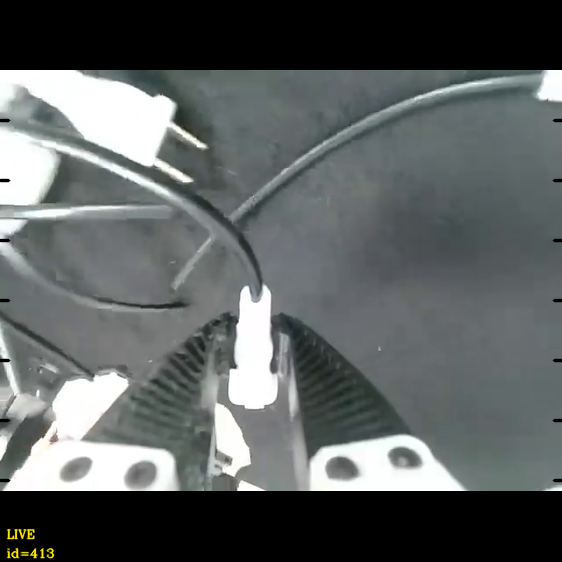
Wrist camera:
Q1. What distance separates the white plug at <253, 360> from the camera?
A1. Roughly 0.123 m

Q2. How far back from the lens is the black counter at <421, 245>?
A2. Roughly 0.138 m

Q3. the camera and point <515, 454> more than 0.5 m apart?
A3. No

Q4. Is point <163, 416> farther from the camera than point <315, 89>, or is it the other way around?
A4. Point <315, 89>

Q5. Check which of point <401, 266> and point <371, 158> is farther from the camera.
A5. Point <401, 266>

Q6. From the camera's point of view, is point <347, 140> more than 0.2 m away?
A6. No

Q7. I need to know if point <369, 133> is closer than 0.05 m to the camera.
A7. No

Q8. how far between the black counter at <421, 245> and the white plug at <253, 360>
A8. Roughly 0.070 m

